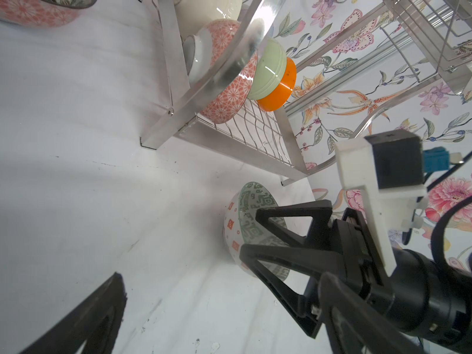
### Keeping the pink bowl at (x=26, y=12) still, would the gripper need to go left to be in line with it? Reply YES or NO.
YES

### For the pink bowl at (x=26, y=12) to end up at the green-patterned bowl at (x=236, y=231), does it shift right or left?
right

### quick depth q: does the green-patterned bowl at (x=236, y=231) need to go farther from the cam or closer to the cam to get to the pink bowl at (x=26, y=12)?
closer

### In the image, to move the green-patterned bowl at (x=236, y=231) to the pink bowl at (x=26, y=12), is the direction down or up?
up

